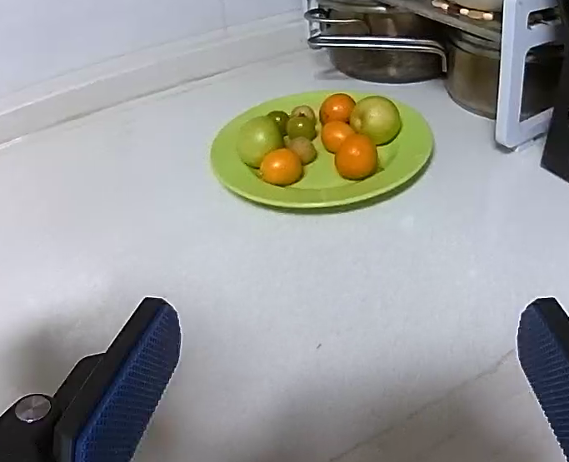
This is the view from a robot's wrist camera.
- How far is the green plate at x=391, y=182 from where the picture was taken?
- 43.4 cm
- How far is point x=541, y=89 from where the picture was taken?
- 47.5 cm
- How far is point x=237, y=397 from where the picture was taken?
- 31.2 cm
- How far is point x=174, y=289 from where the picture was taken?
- 39.5 cm
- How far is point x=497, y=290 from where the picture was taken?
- 34.6 cm
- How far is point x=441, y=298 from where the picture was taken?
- 35.1 cm
